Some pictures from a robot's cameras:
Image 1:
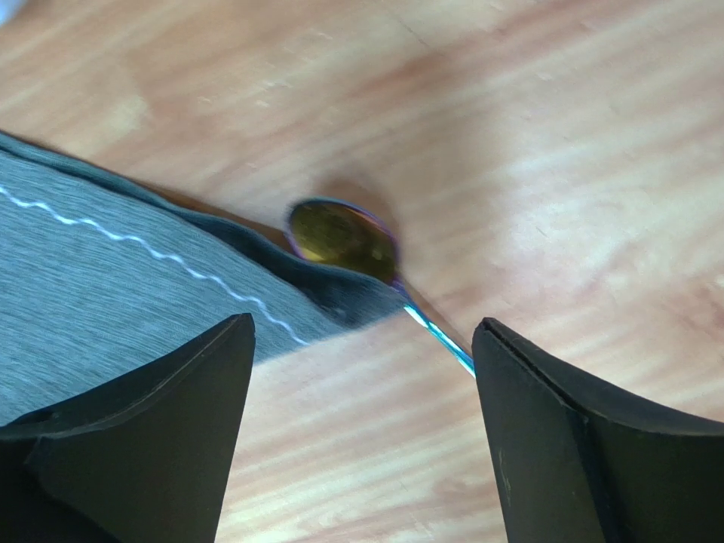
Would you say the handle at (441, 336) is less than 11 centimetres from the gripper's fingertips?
yes
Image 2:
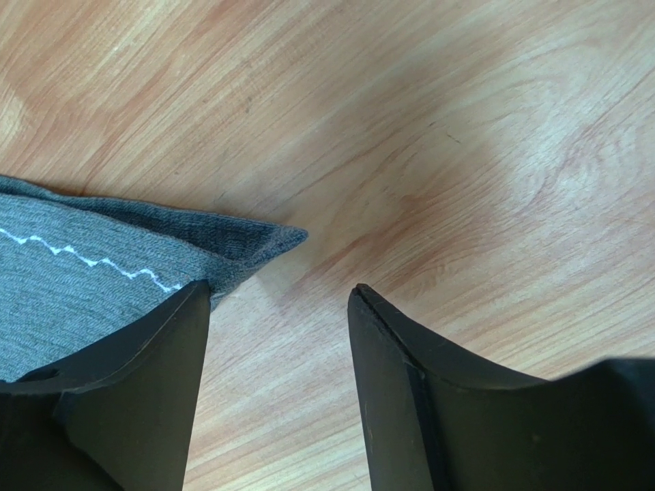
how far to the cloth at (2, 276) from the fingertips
15.3 centimetres
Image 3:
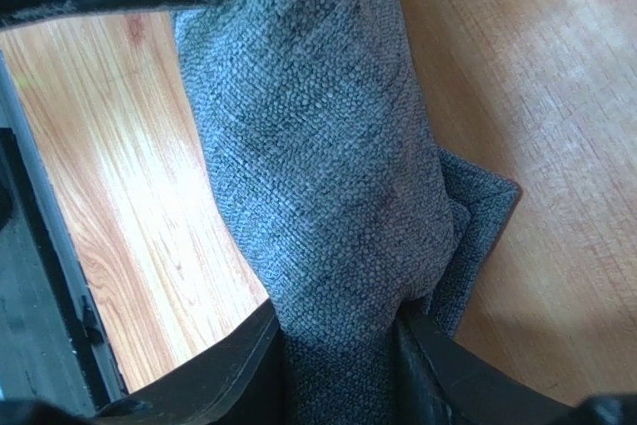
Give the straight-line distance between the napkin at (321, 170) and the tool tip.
5.3 centimetres
